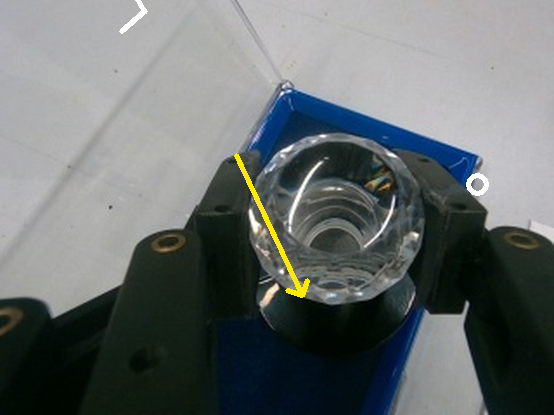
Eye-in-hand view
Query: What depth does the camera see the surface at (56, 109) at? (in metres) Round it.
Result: 0.19 m, roughly.
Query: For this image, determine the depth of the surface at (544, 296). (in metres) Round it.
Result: Approximately 0.06 m.
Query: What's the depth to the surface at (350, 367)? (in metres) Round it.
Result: Its depth is about 0.12 m.
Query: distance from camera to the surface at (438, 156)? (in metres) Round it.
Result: It's 0.14 m away.
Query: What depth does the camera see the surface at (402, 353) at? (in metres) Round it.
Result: Close to 0.11 m.
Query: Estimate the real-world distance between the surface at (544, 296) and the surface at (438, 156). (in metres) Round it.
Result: 0.09 m
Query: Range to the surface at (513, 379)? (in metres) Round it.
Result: Roughly 0.06 m from the viewpoint.
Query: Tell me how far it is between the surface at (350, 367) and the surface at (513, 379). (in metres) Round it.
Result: Around 0.06 m.
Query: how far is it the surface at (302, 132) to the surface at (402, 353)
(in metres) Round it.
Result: Estimated: 0.09 m.
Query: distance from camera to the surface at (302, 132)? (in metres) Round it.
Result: It's about 0.15 m away.
